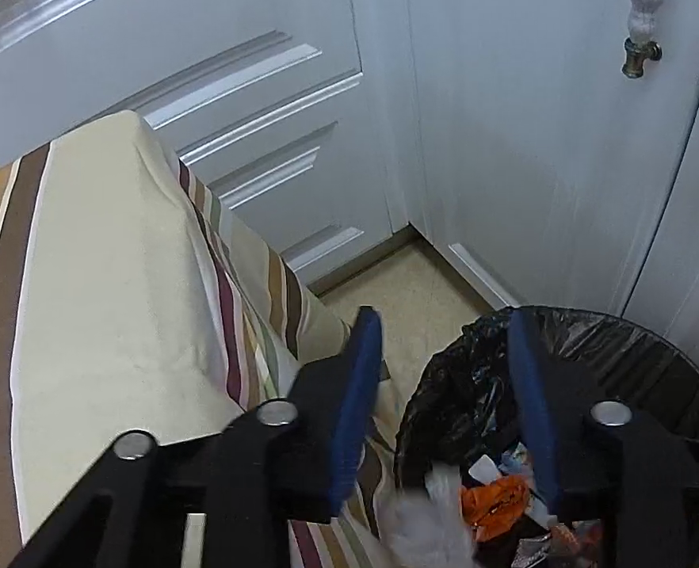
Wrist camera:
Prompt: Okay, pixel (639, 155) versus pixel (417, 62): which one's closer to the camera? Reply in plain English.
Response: Pixel (639, 155), it seems.

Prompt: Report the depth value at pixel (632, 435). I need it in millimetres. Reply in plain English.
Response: The camera is 68 millimeters from pixel (632, 435).

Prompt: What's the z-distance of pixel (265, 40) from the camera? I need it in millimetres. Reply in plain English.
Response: 492 millimeters or so.

